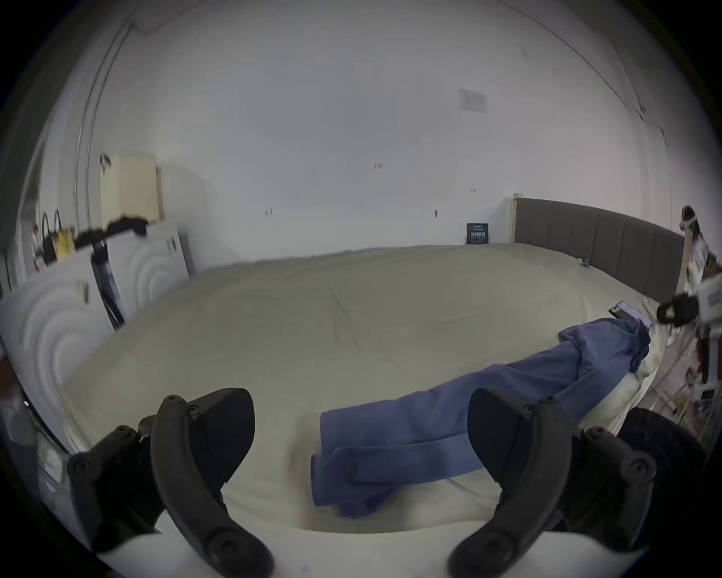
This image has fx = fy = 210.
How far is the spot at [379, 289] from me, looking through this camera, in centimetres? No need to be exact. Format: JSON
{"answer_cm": 60}
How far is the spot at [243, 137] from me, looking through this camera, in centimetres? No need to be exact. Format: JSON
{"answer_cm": 91}
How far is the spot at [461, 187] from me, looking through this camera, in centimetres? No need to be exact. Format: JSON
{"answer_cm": 114}
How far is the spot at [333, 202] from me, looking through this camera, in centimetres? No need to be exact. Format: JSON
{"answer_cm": 112}
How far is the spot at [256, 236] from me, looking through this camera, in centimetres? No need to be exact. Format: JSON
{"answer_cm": 114}
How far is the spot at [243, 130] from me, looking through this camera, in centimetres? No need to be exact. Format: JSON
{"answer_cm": 89}
